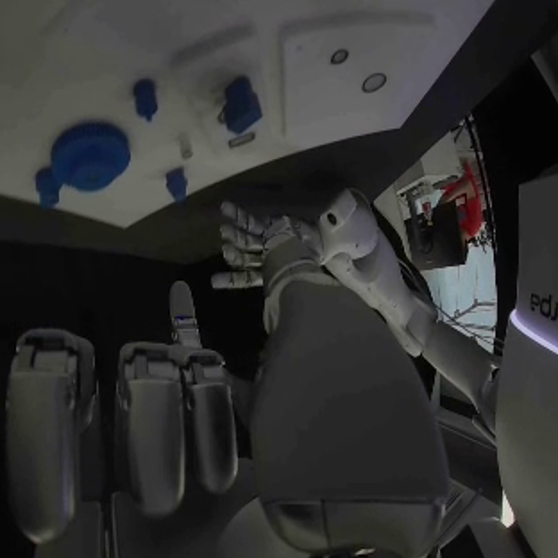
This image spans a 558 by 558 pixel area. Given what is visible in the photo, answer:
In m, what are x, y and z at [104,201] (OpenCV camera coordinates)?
(-0.185, -0.075, 0.213)

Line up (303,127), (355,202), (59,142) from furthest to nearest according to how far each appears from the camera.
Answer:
(355,202) → (303,127) → (59,142)

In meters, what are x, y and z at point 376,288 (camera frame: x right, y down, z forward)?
(0.186, 0.011, 0.447)

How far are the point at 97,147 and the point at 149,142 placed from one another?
0.050m

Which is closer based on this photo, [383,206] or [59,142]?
[59,142]

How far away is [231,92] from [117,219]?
21.9 cm

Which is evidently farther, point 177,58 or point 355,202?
point 355,202

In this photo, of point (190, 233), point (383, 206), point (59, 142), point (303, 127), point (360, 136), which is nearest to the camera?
point (59, 142)

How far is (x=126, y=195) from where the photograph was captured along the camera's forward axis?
0.742 feet

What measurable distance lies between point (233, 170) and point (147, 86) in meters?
0.162

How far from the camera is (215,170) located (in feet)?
0.859

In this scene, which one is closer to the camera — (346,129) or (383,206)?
(346,129)

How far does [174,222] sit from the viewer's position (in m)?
0.376

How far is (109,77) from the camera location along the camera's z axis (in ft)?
0.329

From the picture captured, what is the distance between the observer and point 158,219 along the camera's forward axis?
0.336 m

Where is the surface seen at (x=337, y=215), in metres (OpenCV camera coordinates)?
(0.085, -0.074, 0.348)

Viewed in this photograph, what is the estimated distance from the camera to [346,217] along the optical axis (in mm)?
350

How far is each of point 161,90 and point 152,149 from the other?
6.2cm

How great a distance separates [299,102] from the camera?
0.619 ft

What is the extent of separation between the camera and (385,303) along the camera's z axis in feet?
1.536

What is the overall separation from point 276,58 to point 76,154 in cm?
14.3

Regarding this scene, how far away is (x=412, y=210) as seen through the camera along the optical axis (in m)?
1.596

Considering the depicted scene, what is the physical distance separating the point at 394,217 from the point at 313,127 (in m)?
1.497
